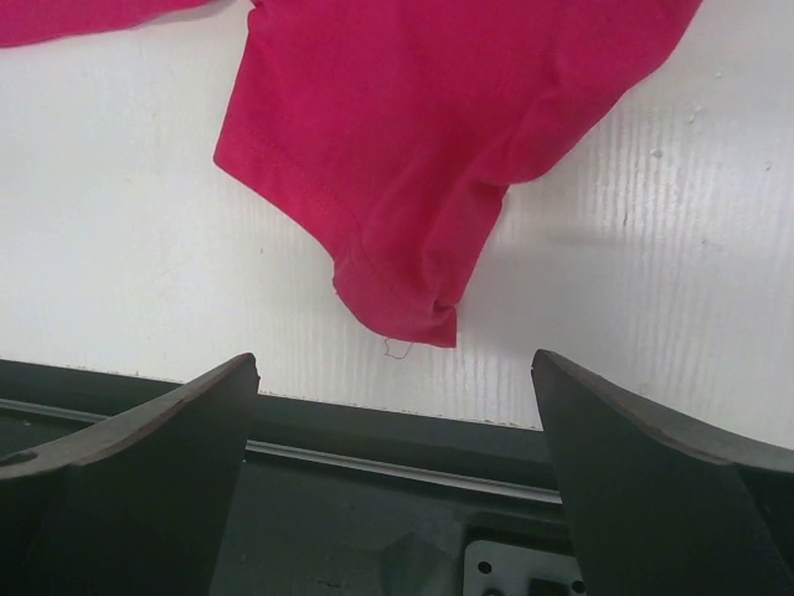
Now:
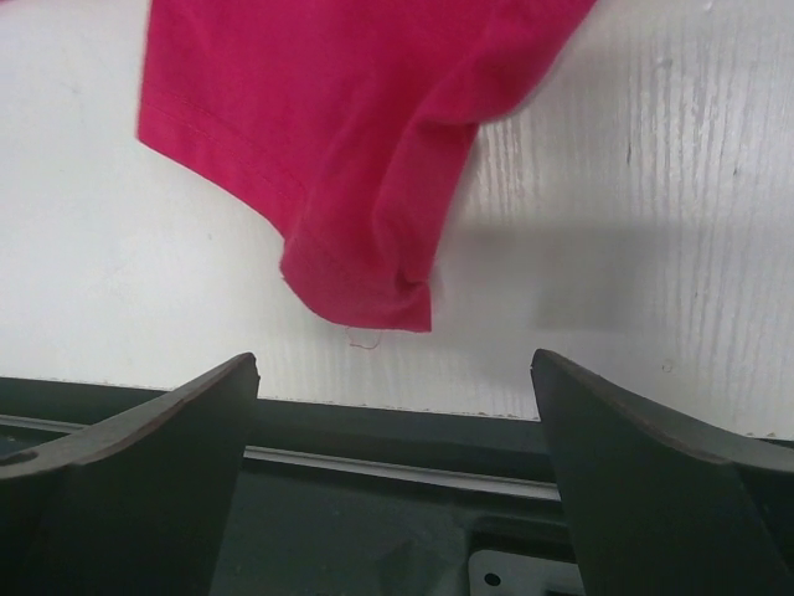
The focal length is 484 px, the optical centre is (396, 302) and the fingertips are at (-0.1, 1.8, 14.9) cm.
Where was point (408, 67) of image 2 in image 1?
[459, 134]
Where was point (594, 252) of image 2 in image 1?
[591, 293]
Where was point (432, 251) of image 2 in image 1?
[465, 282]
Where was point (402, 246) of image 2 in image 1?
[442, 276]
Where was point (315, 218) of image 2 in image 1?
[372, 247]
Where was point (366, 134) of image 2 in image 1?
[421, 183]
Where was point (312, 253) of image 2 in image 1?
[367, 275]
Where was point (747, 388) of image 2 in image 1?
[705, 408]
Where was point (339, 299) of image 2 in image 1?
[385, 315]
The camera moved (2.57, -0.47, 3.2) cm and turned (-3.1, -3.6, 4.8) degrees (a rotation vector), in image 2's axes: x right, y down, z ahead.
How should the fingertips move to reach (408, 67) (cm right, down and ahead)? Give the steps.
Same point in image 1: (459, 134)
Lens distortion: small
Corrected for the turn = (459, 134) rotated by (3.1, 3.6, -4.8) degrees = (476, 96)
Shift in x = 476 - 408 = 68 px
Pixels from centre = 476 - 396 = 80 px
Depth = (focal length * move right - pixels from centre * move ahead) / shift = (484 * 2.57 - 80 * 3.2) / 68 = (1243.88 - 256) / 68 = 987.88 / 68 = 14.5 cm
Right of the camera = (x - centre x) * depth / focal length = (408 - 396) * 14.5 / 484 = 0.4 cm
Down from the camera = (y - centre y) * depth / focal length = (67 - 302) * 14.5 / 484 = -7.0 cm
Offset = (right, down, depth) - fingertips = (0.4, -7.0, 14.5) - (-0.1, 1.8, 14.9) = (0.5, -8.8, -0.4) cm
Between the fingers? no
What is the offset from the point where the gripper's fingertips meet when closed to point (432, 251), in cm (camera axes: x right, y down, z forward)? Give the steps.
Same point in image 1: (465, 282)
Lens distortion: small
Corrected for the turn = (465, 282) rotated by (3.1, 3.6, -4.8) degrees = (494, 248)
Shift in x = 494 - 432 = 62 px
Pixels from centre = 494 - 396 = 98 px
Depth = (focal length * move right - pixels from centre * move ahead) / shift = (484 * 2.57 - 98 * 3.2) / 62 = (1243.88 - 313.6) / 62 = 930.28 / 62 = 15.0 cm
Right of the camera = (x - centre x) * depth / focal length = (432 - 396) * 15.0 / 484 = 1.1 cm
Down from the camera = (y - centre y) * depth / focal length = (251 - 302) * 15.0 / 484 = -1.6 cm
Offset = (right, down, depth) - fingertips = (1.1, -1.6, 15.0) - (-0.1, 1.8, 14.9) = (1.2, -3.4, 0.1) cm
Between the fingers? no
